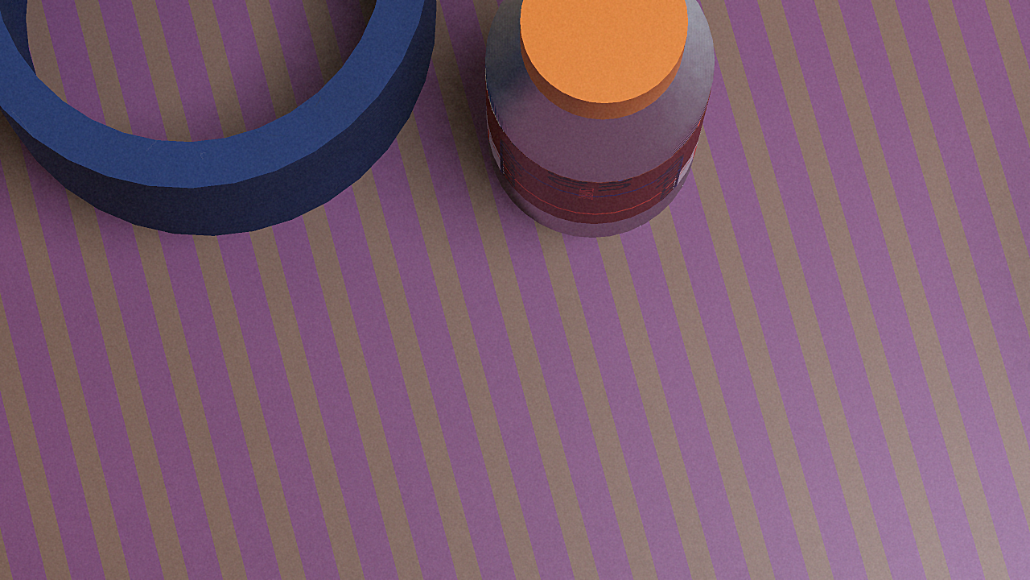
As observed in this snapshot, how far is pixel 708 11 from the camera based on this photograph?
2.292 ft

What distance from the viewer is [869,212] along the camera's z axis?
0.69m

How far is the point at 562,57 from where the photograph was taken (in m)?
0.60

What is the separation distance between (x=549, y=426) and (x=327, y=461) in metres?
0.04

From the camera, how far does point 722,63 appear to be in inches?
27.42

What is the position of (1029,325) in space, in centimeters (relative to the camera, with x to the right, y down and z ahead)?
(10.5, 0.7, 68.7)

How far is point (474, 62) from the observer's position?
69.7 centimetres

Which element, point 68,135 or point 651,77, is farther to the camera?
point 68,135

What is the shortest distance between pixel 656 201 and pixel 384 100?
0.196 feet

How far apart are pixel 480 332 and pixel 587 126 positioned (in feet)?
0.27

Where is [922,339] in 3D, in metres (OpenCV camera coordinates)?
(0.083, 0.010, 0.687)

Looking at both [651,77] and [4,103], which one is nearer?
[651,77]

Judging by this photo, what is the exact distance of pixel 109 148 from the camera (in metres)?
0.64

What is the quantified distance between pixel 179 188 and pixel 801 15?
140mm

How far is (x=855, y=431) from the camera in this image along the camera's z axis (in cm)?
68.3

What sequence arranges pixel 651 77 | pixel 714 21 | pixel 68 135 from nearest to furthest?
pixel 651 77
pixel 68 135
pixel 714 21

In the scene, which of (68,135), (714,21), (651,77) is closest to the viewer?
(651,77)

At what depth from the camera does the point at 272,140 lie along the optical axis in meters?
0.64

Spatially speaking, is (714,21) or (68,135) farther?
(714,21)

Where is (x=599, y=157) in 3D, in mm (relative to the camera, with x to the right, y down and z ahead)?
(16, -24, 623)

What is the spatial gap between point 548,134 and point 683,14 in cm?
3.7

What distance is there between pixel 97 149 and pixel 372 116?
54mm

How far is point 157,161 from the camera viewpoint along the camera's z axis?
64.4cm
